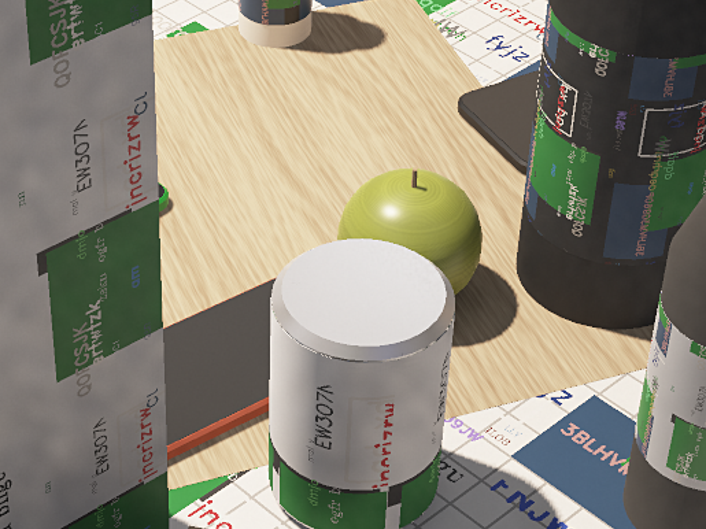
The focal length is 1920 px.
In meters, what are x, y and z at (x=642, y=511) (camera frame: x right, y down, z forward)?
(0.122, 0.105, 0.819)

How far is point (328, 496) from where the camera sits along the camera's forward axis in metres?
0.797

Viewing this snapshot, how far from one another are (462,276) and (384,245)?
118 millimetres

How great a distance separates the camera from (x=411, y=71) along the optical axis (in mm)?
1087

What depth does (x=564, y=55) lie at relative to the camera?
850 millimetres

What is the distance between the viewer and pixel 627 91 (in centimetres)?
83.8

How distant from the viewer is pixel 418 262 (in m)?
0.786

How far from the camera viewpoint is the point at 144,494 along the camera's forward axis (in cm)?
77.3

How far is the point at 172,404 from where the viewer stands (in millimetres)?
862

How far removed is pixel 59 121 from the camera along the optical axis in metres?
0.633

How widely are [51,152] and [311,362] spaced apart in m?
0.162

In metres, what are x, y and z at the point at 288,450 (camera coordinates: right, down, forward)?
(-0.027, 0.077, 0.795)

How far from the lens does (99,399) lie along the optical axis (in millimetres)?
722

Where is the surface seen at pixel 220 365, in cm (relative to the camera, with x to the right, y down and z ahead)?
(-6.1, 4.6, 88.3)
